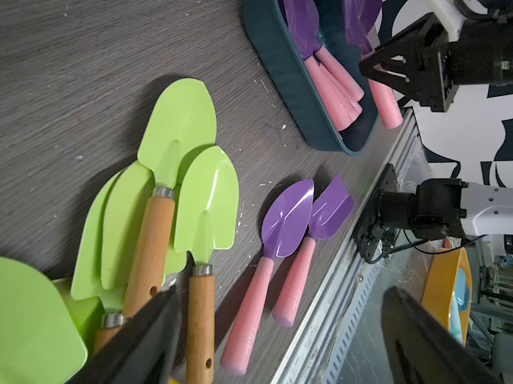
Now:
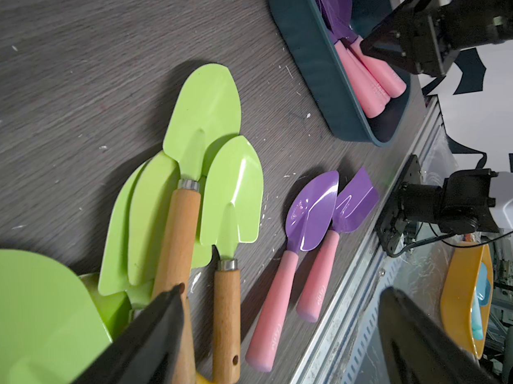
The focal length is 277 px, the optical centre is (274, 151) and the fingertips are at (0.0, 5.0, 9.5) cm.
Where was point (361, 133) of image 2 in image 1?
[333, 143]
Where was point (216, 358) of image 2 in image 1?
[189, 362]
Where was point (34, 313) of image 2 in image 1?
[7, 317]
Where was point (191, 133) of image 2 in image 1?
[167, 144]
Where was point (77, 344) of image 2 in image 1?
[50, 349]
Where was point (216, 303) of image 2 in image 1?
[190, 307]
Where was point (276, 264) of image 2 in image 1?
[252, 270]
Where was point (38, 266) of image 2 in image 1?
[12, 271]
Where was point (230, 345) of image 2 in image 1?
[204, 348]
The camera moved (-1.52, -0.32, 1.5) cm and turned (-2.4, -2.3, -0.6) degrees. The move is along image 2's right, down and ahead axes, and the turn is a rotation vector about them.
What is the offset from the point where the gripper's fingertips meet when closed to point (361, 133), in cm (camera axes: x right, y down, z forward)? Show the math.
Same point in image 1: (333, 143)
Lens distortion: small
Corrected for the turn = (333, 143) rotated by (2.4, 2.3, 0.6) degrees = (345, 132)
Parallax in x = 345 - 361 = -16 px
Pixels from centre = 345 - 274 = 71 px
Depth = (focal length * move right - pixels from centre * move ahead) / parallax = (277 * (-1.52) - 71 * 1.5) / (-16) = (-421.04 - 106.5) / (-16) = -527.54 / (-16) = 33.0 cm
Right of the camera = (x - centre x) * depth / focal length = (361 - 274) * 33.0 / 277 = 10.4 cm
Down from the camera = (y - centre y) * depth / focal length = (133 - 151) * 33.0 / 277 = -2.1 cm
From the fingertips = (right, down, depth) - fingertips = (10.4, -2.1, 33.0) - (0.0, 5.0, 9.5) = (10.4, -7.1, 23.5) cm
Between the fingers? no
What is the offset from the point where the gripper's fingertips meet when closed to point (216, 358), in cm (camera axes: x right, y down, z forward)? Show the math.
Same point in image 1: (189, 362)
Lens distortion: small
Corrected for the turn = (189, 362) rotated by (2.4, 2.3, 0.6) degrees = (201, 341)
Parallax in y = 341 - 358 = -17 px
Pixels from centre = 341 - 151 = 190 px
Depth = (focal length * move down - pixels from centre * move ahead) / parallax = (277 * (-0.32) - 190 * 1.5) / (-17) = (-88.64 - 285) / (-17) = -373.64 / (-17) = 22.0 cm
Right of the camera ~ -4.7 cm
Down from the camera ~ 15.5 cm
From the fingertips = (right, down, depth) - fingertips = (-4.7, 15.5, 22.0) - (0.0, 5.0, 9.5) = (-4.7, 10.5, 12.5) cm
Between the fingers? no
